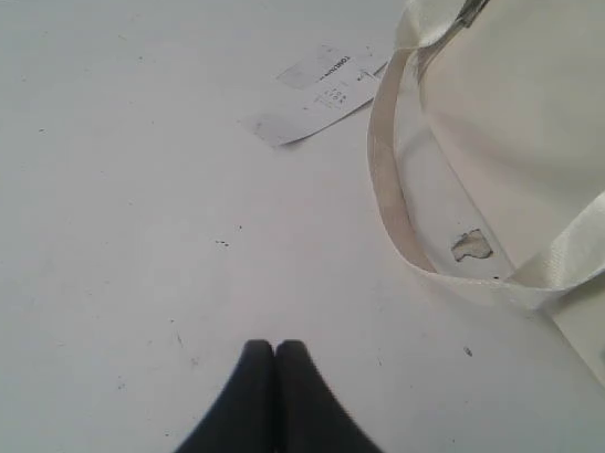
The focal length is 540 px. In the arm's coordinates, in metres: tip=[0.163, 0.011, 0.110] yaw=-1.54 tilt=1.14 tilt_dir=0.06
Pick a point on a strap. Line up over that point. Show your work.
Strap: pixel (389, 182)
Where the gripper would land: below the image
Offset right in the image: about 0.068 m
Offset up in the image: about 0.207 m
Image right, in the arm's axes = (cos(yaw), sin(yaw)) = (cos(-1.54), sin(-1.54)) = (0.031, -1.000)
Image up, in the arm's axes = (-sin(yaw), cos(yaw)) = (1.000, 0.031)
Move = offset right * image right + offset up * image up = 0.068 * (0.031, -1.000) + 0.207 * (1.000, 0.031) = (0.209, -0.062) m
Target = tip + move = (0.163, 0.011) + (0.209, -0.062) = (0.372, -0.051) m
Length of the move = sqrt(0.209^2 + (-0.062)^2) = 0.218 m
Lined up before the move (within 0.02 m)? 0.218 >= 0.02, so no
